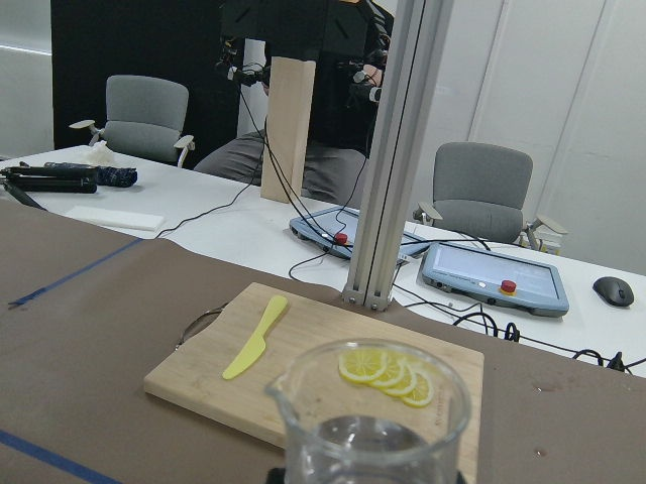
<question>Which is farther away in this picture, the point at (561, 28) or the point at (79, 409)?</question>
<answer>the point at (561, 28)</answer>
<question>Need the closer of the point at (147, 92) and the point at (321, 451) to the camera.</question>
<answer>the point at (321, 451)</answer>
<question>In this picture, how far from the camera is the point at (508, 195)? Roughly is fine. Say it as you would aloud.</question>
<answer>eighty-one inches</answer>
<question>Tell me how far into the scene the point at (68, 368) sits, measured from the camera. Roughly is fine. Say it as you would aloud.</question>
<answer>nineteen inches</answer>
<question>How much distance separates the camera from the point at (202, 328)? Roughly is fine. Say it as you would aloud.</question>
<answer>twenty-three inches</answer>
